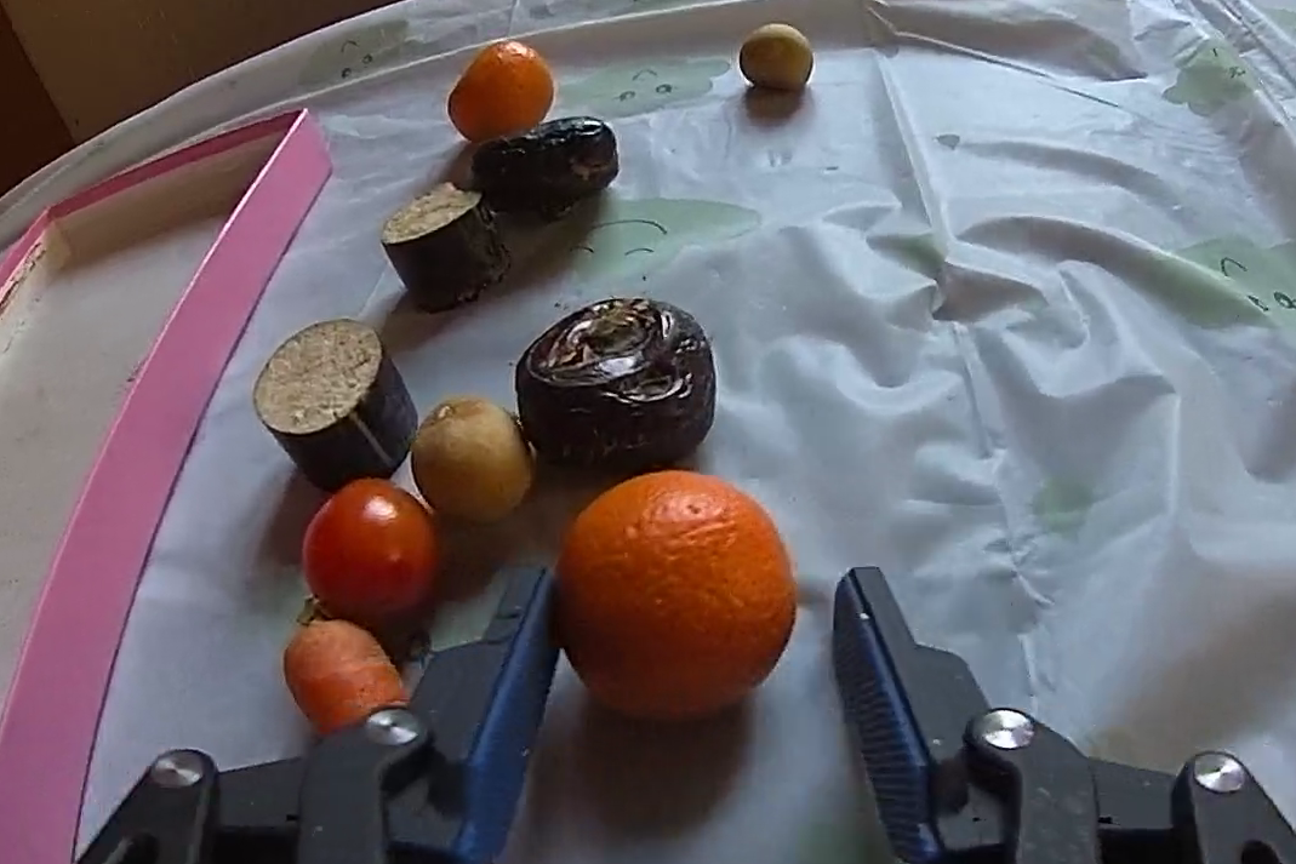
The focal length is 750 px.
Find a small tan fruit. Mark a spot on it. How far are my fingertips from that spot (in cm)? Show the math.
Where the fingertips would meet: at (699, 597), depth: about 12.9 cm
Small tan fruit: at (472, 457), depth: about 13.9 cm
Forward = object depth - fingertip depth = 13.9 - 12.9 = 1.0 cm
Right of the fingertips: about -4.4 cm
Down from the fingertips: about -2.4 cm
Total distance = sqrt(forward^2 + right^2 + down^2) = sqrt(1.0^2 + (-4.4)^2 + (-2.4)^2) = 5.1 cm
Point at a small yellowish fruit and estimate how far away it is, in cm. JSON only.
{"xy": [775, 57], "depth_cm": 24.2}
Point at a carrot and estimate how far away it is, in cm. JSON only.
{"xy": [338, 673], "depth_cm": 11.2}
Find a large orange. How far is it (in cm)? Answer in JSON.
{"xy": [678, 594], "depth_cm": 10.0}
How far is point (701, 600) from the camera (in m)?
0.099
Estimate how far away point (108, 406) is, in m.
0.201
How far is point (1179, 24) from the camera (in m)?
0.233
